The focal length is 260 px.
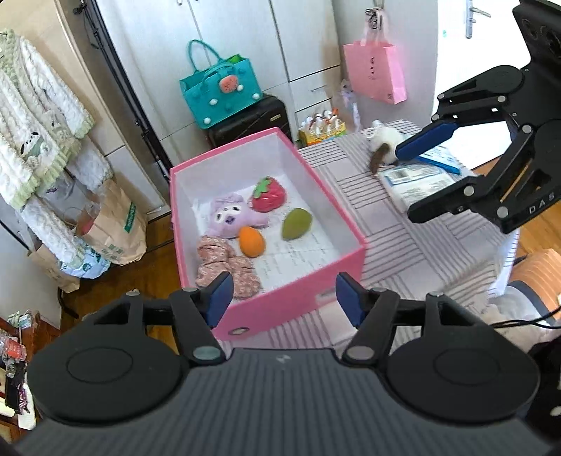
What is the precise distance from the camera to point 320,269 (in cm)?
25.4

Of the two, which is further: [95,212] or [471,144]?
[471,144]

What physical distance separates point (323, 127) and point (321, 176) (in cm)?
96.2

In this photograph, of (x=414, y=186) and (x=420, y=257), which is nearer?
(x=420, y=257)

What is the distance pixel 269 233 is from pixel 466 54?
3.418 feet

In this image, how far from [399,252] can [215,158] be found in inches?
13.51

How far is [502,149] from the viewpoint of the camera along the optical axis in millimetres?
1247

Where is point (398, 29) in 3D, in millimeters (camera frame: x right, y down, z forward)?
(466, -750, 773)

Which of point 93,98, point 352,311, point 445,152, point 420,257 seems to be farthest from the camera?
point 93,98

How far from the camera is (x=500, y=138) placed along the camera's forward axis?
3.766 feet

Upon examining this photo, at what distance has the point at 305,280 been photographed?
256 mm

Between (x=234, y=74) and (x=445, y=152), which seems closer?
(x=445, y=152)

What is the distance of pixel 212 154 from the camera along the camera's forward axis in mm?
438

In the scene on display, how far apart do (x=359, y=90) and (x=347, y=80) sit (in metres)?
0.184

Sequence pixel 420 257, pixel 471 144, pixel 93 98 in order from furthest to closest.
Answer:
1. pixel 471 144
2. pixel 93 98
3. pixel 420 257

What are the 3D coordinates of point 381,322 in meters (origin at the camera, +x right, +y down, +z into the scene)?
(0.032, 0.035, 0.076)

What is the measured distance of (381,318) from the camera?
0.079 meters

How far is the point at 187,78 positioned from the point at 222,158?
703 millimetres

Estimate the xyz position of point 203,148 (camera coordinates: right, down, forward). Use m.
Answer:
(-0.385, -0.333, 1.218)

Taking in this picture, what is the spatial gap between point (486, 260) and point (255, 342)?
37.4 centimetres

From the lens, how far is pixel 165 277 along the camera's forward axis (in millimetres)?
1196

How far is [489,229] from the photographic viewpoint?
0.348 metres

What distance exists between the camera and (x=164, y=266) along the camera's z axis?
4.079 ft
